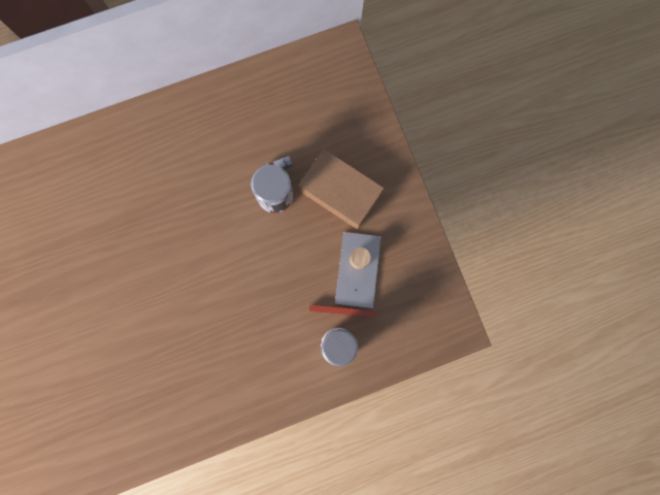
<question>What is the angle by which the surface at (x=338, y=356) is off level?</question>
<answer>0°</answer>
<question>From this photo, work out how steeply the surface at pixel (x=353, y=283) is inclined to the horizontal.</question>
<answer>1°</answer>
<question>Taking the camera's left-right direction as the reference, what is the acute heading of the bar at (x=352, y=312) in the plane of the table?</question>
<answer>5°</answer>
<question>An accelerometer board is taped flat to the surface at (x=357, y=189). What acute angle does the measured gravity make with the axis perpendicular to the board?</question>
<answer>0°</answer>
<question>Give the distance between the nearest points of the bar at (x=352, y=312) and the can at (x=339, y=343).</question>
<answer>3 centimetres</answer>
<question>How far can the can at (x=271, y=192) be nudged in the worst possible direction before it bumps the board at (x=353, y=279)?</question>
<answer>12 centimetres</answer>
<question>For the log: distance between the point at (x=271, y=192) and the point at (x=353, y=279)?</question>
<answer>25 centimetres</answer>
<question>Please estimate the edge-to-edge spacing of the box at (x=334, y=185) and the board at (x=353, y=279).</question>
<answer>1 centimetre</answer>
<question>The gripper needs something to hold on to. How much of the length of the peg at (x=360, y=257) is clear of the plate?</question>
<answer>4 centimetres</answer>
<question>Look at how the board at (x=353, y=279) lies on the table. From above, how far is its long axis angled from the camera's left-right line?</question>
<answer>83°</answer>
